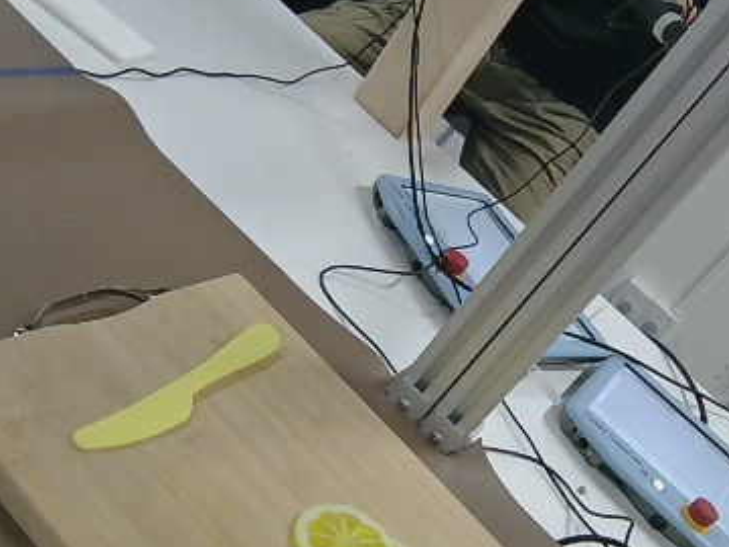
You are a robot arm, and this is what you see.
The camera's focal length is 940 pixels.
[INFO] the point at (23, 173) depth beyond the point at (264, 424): 88 mm.
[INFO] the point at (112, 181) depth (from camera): 691 mm.
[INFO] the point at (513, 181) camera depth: 1513 mm.
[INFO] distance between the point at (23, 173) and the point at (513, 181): 991 mm.
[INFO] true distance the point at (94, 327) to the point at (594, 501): 560 mm.
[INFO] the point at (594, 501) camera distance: 906 mm.
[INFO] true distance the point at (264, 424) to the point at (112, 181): 238 mm.
